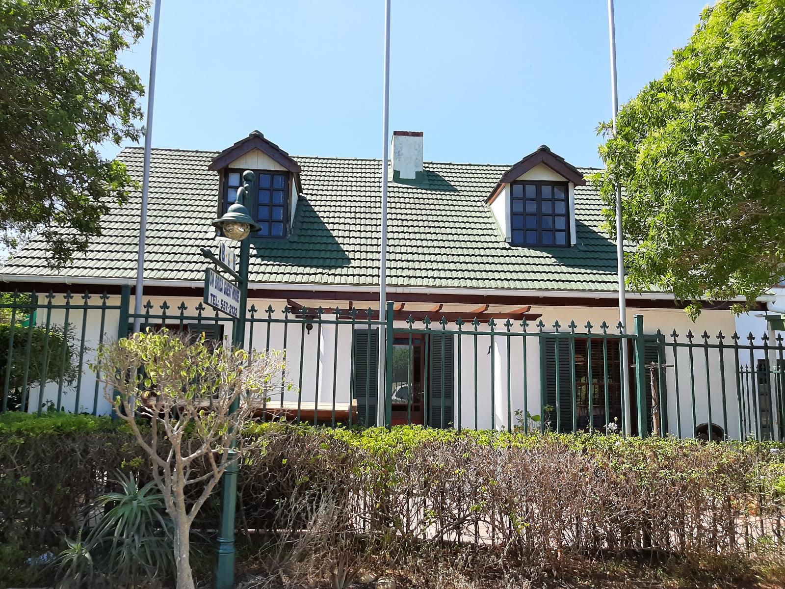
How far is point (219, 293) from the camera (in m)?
4.578
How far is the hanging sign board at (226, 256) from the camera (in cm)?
482.8
